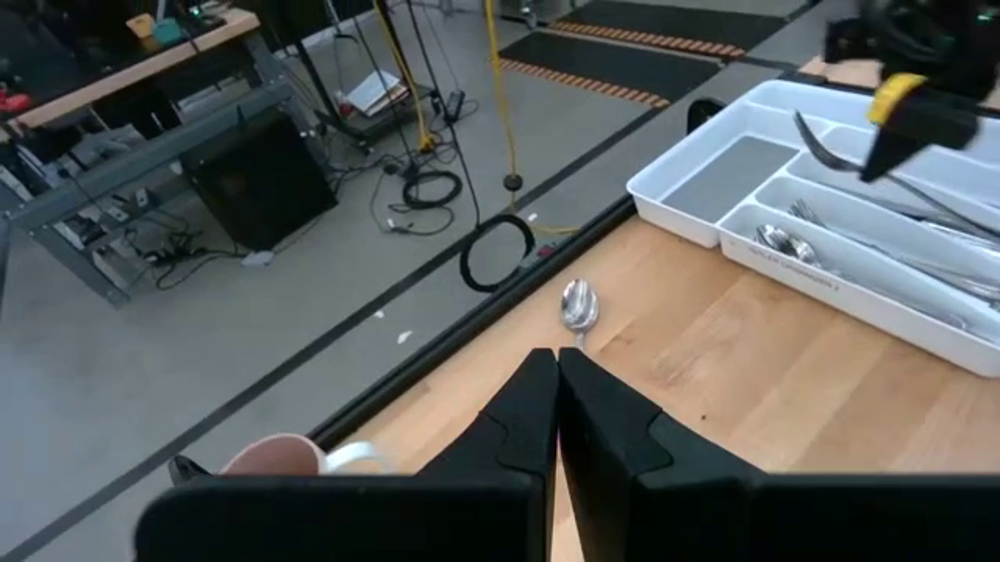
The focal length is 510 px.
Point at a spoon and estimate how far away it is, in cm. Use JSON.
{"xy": [582, 311], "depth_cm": 52.6}
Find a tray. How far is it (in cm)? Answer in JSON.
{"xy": [721, 188], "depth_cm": 62.6}
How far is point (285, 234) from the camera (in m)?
2.408
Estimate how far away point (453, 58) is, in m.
3.522
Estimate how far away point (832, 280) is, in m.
0.449
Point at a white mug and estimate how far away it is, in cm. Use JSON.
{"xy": [283, 455], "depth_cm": 40.8}
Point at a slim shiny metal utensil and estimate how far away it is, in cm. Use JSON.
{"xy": [966, 224], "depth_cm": 48.3}
